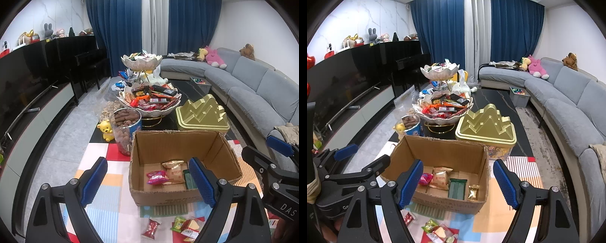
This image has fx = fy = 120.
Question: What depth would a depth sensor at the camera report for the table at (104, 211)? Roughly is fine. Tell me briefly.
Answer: Roughly 0.25 m.

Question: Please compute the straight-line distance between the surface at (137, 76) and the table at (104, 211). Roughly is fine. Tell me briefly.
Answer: My estimate is 0.83 m.

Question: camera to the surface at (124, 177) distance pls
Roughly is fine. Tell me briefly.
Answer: About 0.33 m.

